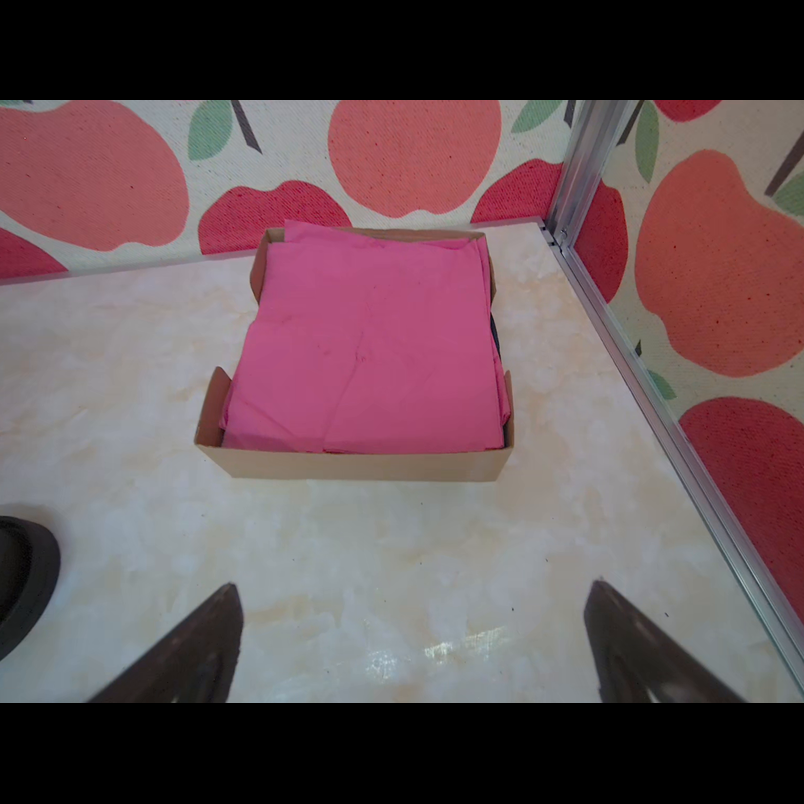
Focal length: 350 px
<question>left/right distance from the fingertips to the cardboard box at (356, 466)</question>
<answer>0.035 metres left</answer>
